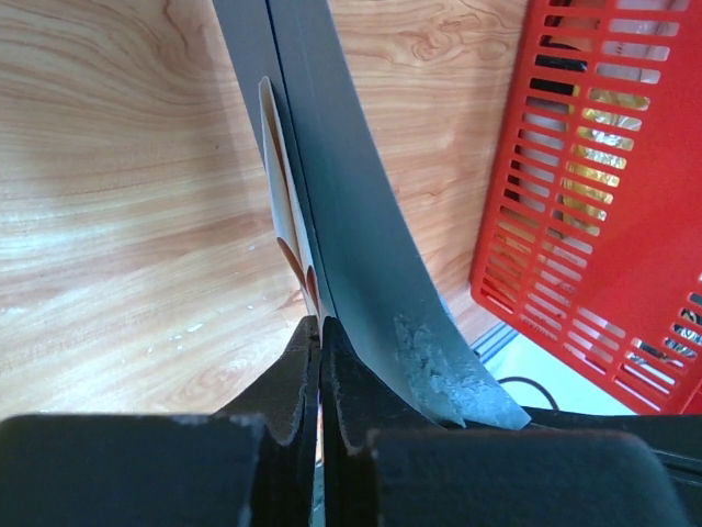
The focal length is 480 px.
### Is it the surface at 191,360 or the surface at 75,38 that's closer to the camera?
The surface at 75,38.

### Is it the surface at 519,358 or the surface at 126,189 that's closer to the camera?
The surface at 126,189.

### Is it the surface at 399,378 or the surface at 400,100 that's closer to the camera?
The surface at 399,378.

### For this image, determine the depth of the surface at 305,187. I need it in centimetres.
Roughly 13.3 centimeters.

